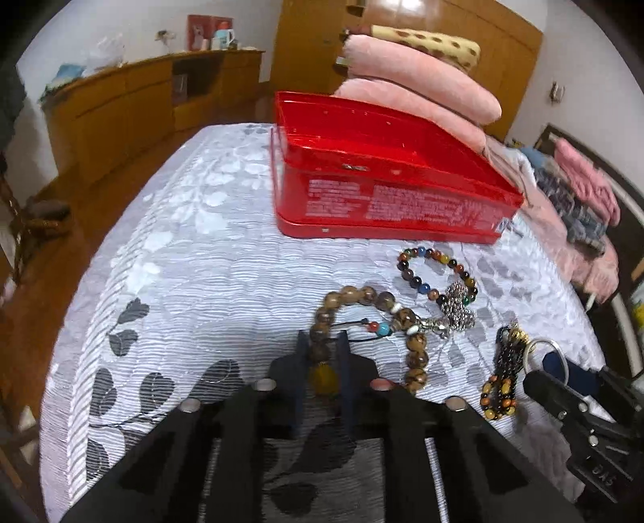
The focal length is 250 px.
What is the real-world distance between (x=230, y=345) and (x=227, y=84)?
7.785 feet

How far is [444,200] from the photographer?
0.170 metres

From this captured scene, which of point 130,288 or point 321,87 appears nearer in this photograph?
point 130,288

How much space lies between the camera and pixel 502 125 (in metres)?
2.198

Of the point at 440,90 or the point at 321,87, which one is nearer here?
the point at 440,90

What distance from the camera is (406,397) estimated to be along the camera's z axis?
7.1 centimetres

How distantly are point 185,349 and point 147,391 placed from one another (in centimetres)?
3.2

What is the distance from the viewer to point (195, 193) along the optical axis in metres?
0.189

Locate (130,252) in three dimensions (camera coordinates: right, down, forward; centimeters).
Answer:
(-13.6, -1.6, 13.7)

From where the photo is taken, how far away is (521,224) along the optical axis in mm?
300

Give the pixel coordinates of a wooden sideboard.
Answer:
[133,109]

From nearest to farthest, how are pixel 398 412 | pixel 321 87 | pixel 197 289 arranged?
1. pixel 398 412
2. pixel 197 289
3. pixel 321 87

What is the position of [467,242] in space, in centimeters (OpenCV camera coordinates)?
(14.7, -3.2, 21.9)

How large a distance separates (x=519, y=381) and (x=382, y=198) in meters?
0.171

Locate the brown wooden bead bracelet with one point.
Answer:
[378,300]

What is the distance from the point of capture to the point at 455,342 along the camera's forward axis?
5.57 inches

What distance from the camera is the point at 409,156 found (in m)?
0.349

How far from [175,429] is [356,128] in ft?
1.266

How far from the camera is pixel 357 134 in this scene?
326 mm
